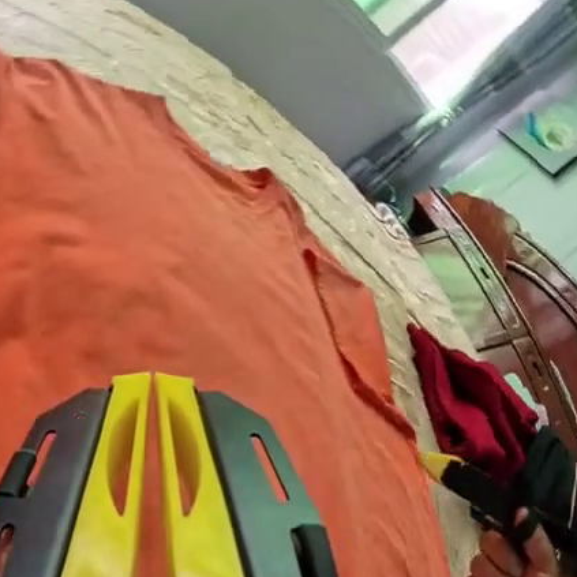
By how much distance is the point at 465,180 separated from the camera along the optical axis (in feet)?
8.309

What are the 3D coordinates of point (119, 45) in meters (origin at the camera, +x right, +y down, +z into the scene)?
(-0.299, -0.535, 0.701)

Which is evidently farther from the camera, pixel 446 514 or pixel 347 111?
pixel 347 111

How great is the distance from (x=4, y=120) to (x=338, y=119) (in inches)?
99.86

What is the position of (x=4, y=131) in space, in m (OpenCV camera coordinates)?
(-0.205, -0.140, 0.241)

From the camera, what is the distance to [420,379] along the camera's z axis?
86.1 cm

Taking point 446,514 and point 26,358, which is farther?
point 446,514

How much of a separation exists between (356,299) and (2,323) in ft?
1.961

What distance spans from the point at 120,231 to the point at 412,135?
270.8 centimetres

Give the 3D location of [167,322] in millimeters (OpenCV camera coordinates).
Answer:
(-88, 24, 273)

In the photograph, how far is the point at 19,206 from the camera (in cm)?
22.3

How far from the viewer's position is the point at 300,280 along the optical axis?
21.54 inches

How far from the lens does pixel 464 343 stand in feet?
5.061

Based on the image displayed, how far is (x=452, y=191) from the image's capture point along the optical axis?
254.5 centimetres

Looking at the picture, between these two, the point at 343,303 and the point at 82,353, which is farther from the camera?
the point at 343,303

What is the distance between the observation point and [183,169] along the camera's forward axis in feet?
1.553

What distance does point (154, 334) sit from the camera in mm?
255

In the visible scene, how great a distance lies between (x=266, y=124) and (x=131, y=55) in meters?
0.546

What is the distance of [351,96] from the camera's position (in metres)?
2.419

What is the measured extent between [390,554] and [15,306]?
0.422 metres

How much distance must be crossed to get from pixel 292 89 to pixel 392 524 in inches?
95.27

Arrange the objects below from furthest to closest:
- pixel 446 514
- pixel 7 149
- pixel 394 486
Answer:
pixel 446 514 > pixel 394 486 > pixel 7 149

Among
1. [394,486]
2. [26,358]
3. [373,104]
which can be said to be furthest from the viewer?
[373,104]
